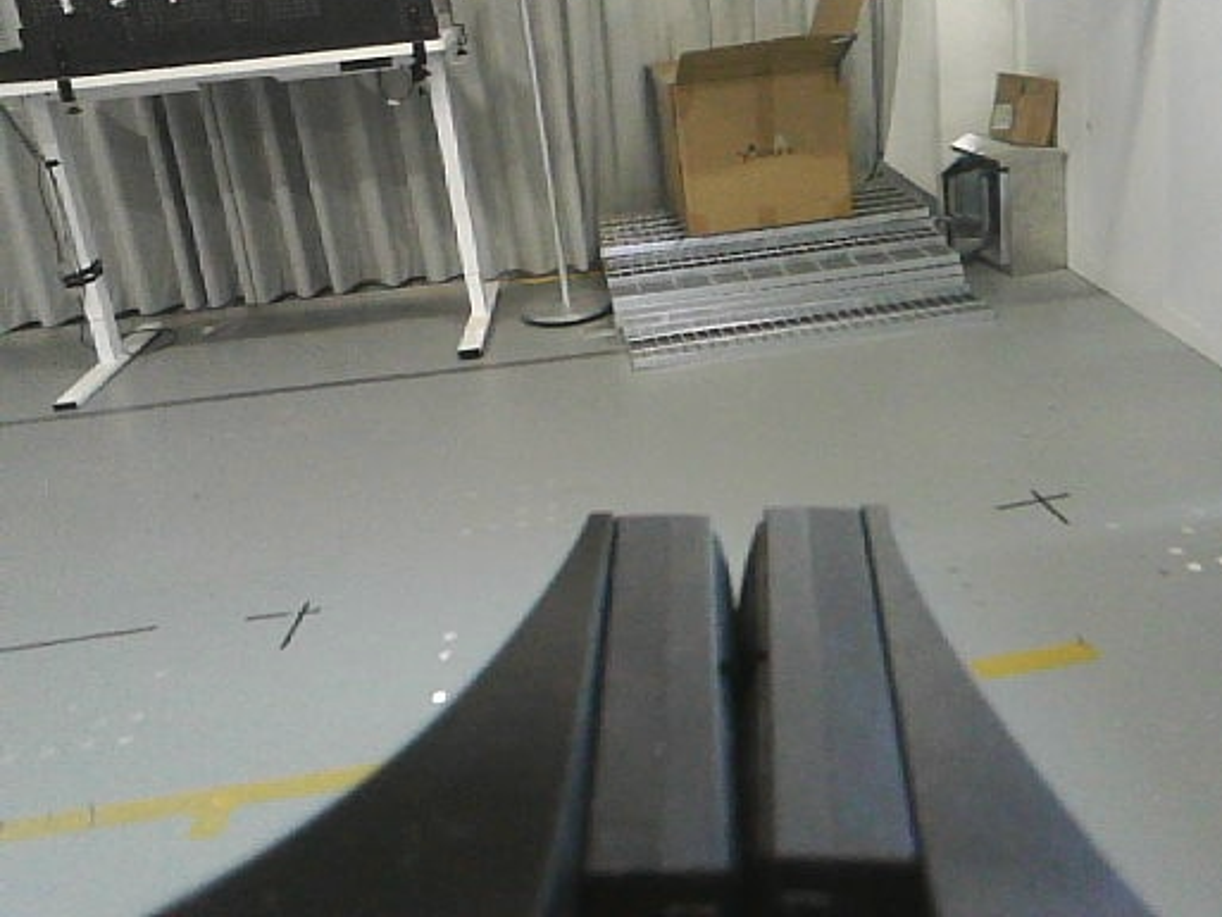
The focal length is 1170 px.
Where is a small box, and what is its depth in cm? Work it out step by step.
Position in the image: (1025, 117)
Endpoints: (1021, 144), (1027, 78)
Apparent size = sqrt((1027 - 1021)**2 + (144 - 78)**2) = 66 px
Real size ~ 18.9 cm
Distance = focal length * real size / apparent size = 1170 * 18.9 / 66 = 335.0 cm
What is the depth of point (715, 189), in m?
3.311
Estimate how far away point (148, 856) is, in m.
1.466
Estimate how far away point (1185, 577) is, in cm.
185.1
